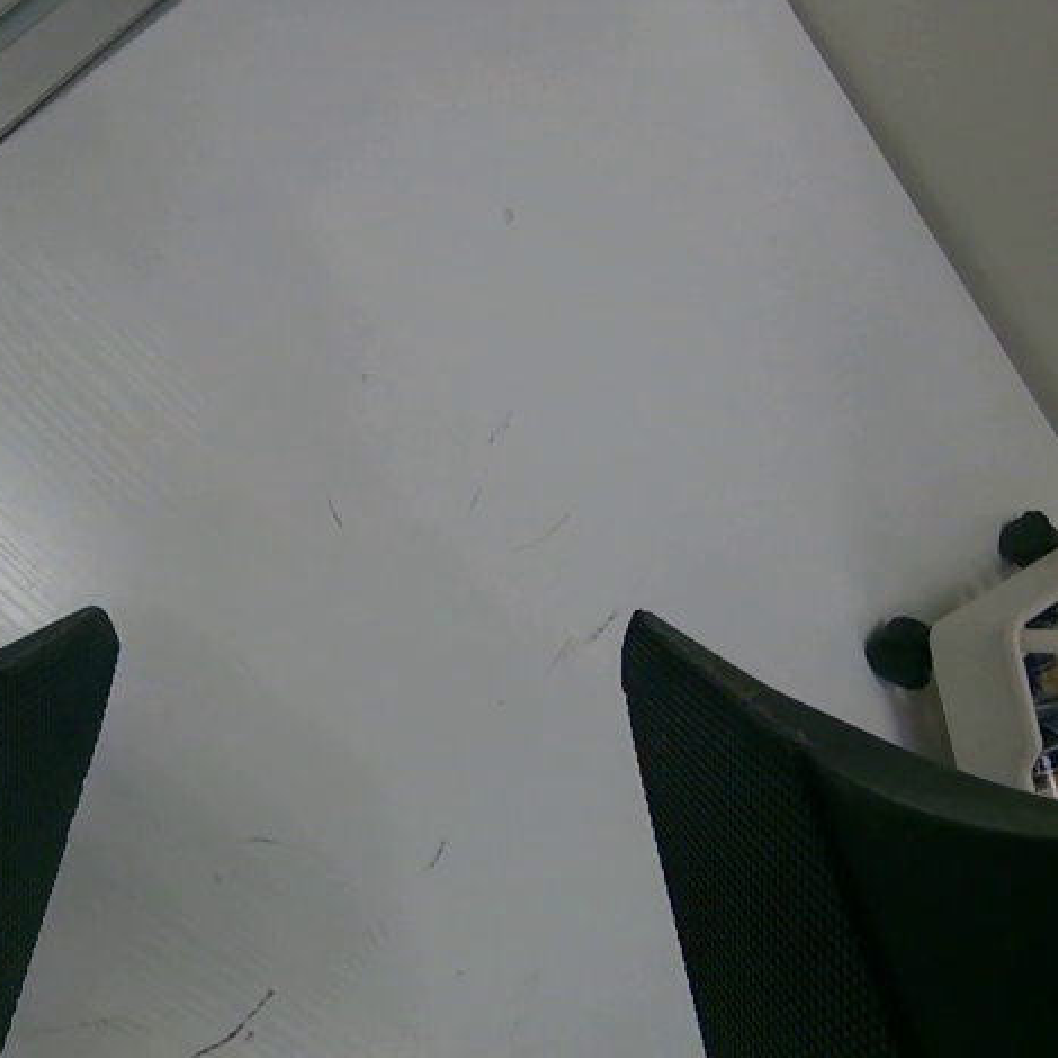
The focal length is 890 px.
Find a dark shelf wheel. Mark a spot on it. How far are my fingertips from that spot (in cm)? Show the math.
Where the fingertips would meet: pixel (362, 625), depth ≈ 14.9 cm
Dark shelf wheel: pixel (897, 651), depth ≈ 50.6 cm
Ahead = object depth − fingertip depth = 50.6 − 14.9 = 35.7 cm
Right of the fingertips ≈ 29.4 cm
Down from the fingertips ≈ 5.6 cm
Total distance = √(ahead² + right² + down²) = √(35.7² + 29.4² + 5.6²) = 46.6 cm
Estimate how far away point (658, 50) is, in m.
0.474
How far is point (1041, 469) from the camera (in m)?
0.639
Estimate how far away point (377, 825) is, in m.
0.352
